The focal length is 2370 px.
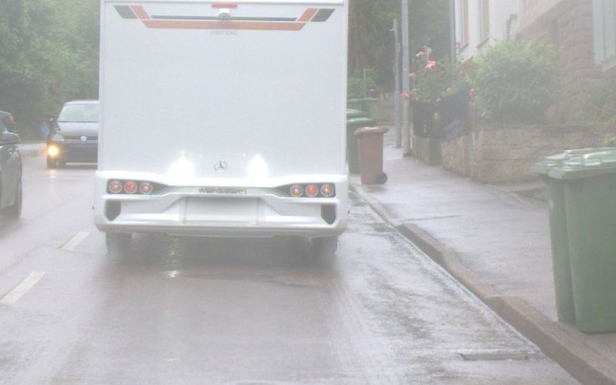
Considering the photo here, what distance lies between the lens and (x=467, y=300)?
17.8 metres

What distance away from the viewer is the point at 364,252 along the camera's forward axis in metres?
20.7

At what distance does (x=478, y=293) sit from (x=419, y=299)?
4.09ft

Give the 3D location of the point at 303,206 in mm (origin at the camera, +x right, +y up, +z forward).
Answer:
(-37, -119, 20373)

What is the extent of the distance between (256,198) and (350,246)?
1.18m

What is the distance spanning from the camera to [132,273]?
20.4 metres

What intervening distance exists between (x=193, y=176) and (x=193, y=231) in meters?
0.47

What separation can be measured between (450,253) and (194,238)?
9.24ft

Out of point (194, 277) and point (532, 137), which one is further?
point (532, 137)

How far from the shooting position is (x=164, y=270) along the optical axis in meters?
20.5

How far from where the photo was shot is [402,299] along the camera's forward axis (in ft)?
59.5

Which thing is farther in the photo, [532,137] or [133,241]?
[532,137]

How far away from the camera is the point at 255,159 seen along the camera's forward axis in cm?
2043

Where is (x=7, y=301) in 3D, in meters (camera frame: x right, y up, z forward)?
(-2.19, -0.79, 17.26)

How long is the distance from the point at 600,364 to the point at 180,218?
8076 millimetres

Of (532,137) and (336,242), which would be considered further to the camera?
(532,137)

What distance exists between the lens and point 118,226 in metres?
20.3

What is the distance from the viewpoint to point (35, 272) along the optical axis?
64.9 feet

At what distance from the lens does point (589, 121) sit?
121ft

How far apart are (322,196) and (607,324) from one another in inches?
259

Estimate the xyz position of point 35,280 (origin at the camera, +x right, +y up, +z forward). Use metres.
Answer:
(-2.26, -0.72, 19.68)
